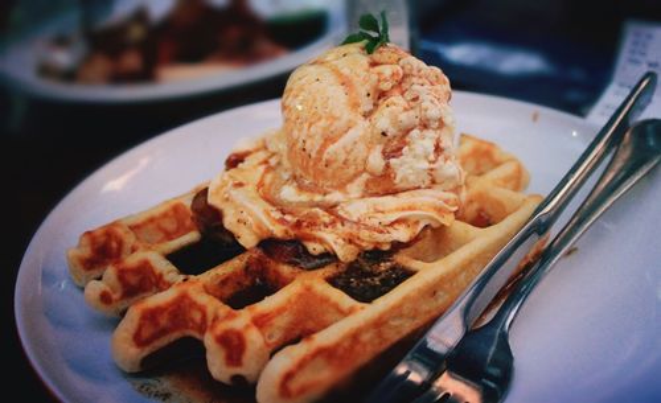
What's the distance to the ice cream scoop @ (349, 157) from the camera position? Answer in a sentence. The distance from the camera to the ice cream scoop @ (349, 157) is 33.8 centimeters.
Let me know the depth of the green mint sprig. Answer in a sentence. The picture puts the green mint sprig at a depth of 36.5 centimeters.
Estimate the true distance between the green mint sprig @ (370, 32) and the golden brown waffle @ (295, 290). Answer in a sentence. The distance separating the green mint sprig @ (370, 32) and the golden brown waffle @ (295, 290) is roughly 10.3 centimeters.
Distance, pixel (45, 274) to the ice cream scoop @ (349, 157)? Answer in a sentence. A string stretched from pixel (45, 274) to the ice cream scoop @ (349, 157) would measure 11.3 centimeters.
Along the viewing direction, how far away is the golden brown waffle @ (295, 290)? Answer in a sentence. Measured from the camera, the golden brown waffle @ (295, 290) is 32.0 centimeters away.
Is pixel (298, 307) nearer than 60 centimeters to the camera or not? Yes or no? Yes
